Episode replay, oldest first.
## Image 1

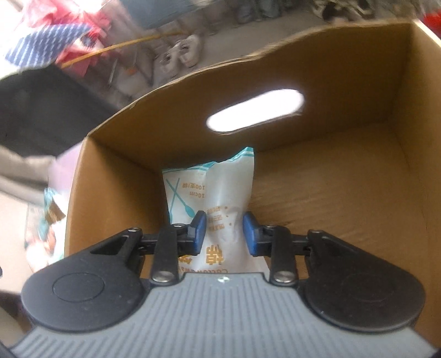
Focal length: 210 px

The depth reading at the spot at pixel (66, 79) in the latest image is 56.1 cm.
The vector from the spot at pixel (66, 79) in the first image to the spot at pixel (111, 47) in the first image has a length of 61.5 cm.
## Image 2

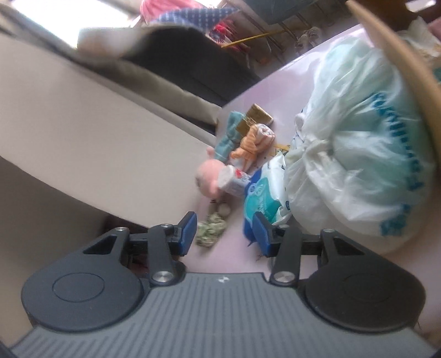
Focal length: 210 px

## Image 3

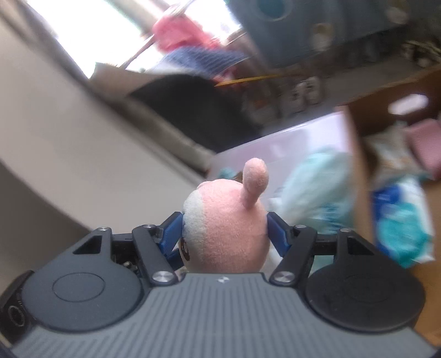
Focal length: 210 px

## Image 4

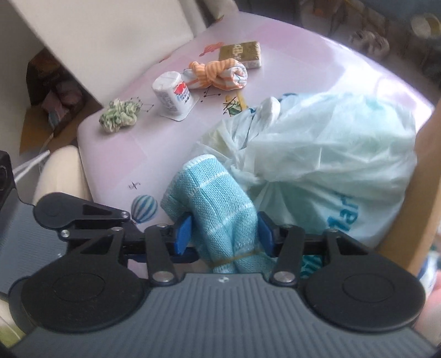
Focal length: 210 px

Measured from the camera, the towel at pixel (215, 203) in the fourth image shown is 12.0 cm away.
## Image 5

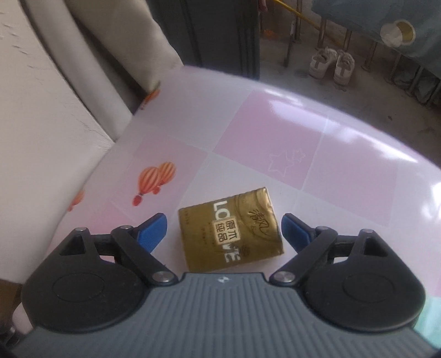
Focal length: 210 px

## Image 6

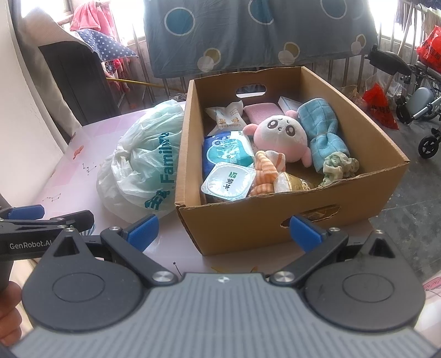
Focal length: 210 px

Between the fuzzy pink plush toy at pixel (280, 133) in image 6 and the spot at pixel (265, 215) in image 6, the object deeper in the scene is the fuzzy pink plush toy at pixel (280, 133) in image 6.
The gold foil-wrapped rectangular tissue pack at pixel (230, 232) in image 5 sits 13.2 cm from the camera.
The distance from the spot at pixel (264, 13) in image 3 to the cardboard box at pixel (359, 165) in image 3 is 117.7 cm.
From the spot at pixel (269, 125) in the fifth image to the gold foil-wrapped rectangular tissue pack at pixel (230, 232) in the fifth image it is 13.6 cm.
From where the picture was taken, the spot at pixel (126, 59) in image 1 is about 115.4 cm away.
